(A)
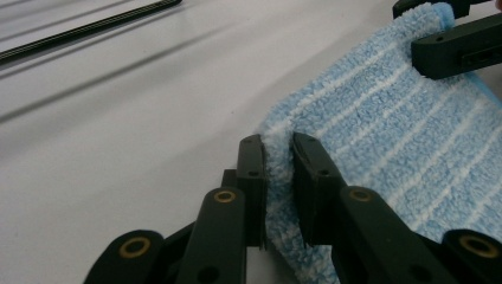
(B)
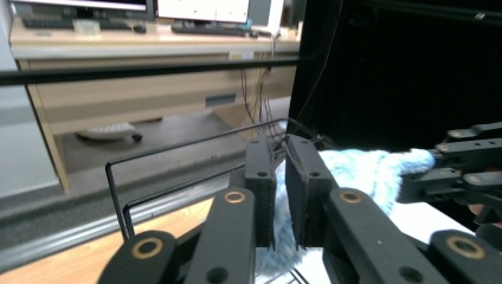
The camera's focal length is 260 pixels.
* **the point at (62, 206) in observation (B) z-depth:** 1227 mm
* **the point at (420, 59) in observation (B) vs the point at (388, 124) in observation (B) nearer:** the point at (420, 59) in observation (B)
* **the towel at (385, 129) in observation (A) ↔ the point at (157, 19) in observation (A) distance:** 125 mm
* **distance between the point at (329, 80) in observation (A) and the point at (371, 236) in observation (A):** 66 mm
